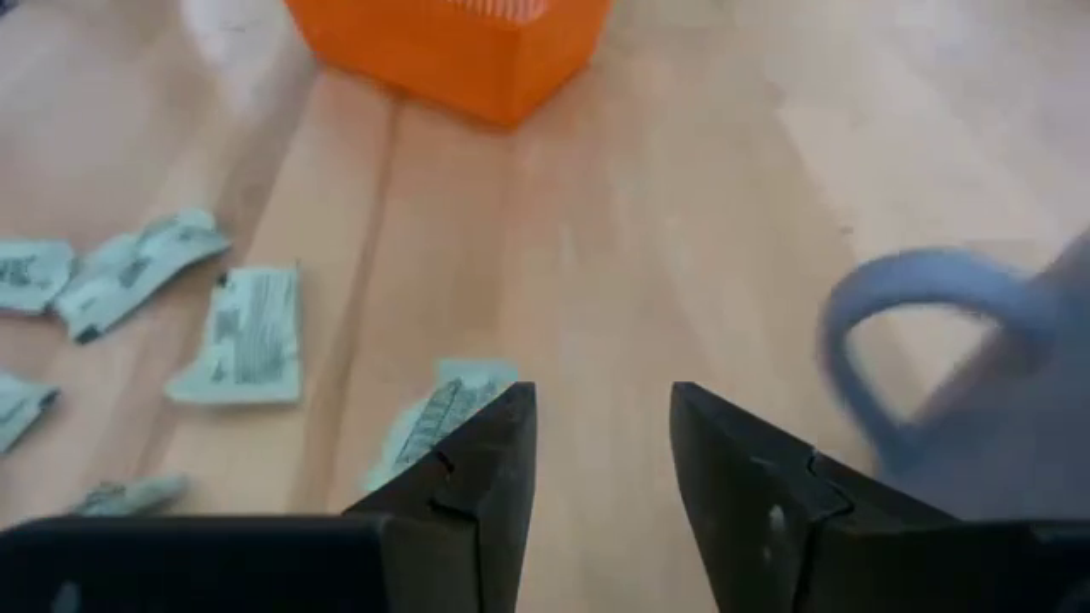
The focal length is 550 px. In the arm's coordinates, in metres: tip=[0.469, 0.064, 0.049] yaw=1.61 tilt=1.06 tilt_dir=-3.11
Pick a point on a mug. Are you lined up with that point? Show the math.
Mug: at (990, 458)
Spot straight below the gripper: (584, 506)
Error right in the image ≈ 0.076 m
Error up in the image ≈ -0.010 m (measured in the arm's xy plane; from this camera angle, the point appears above the landing spot)
Image right, in the arm's axes = (cos(yaw), sin(yaw)) = (cos(1.61), sin(1.61)) = (-0.039, 0.999)
Image up, in the arm's axes = (-sin(yaw), cos(yaw)) = (-0.999, -0.039)
Move = error right × image right + error up × image up = 0.076 × (-0.039, 0.999) + (-0.010) × (-0.999, -0.039) = (0.007, 0.076) m
New position = tip + move = (0.469, 0.064) + (0.007, 0.076) = (0.476, 0.140) m
Length of the move = √(0.007² + 0.076²) = 0.076 m
Lined up (within 0.02 m)? 0.076 ≥ 0.02, so no
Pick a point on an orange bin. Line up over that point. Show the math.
Orange bin: at (482, 53)
Spot straight below the gripper: (584, 506)
Error right in the image ≈ -0.037 m
Error up in the image ≈ 0.168 m
Image right, in the arm's axes = (cos(yaw), sin(yaw)) = (cos(1.61), sin(1.61)) = (-0.039, 0.999)
Image up, in the arm's axes = (-sin(yaw), cos(yaw)) = (-0.999, -0.039)
Move = error right × image right + error up × image up = -0.037 × (-0.039, 0.999) + 0.168 × (-0.999, -0.039) = (-0.166, -0.044) m
New position = tip + move = (0.469, 0.064) + (-0.166, -0.044) = (0.303, 0.020) m
Length of the move = √((-0.166)² + (-0.044)²) = 0.172 m
Lined up before the move (within 0.02 m)? 0.172 ≥ 0.02, so no
